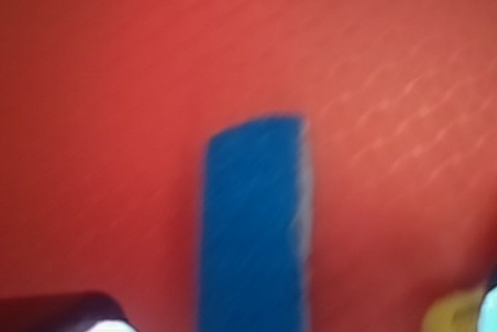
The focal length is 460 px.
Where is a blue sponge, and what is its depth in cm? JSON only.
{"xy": [253, 256], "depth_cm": 11.3}
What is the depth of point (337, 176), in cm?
13.1
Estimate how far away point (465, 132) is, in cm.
13.1
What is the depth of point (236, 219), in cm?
11.3
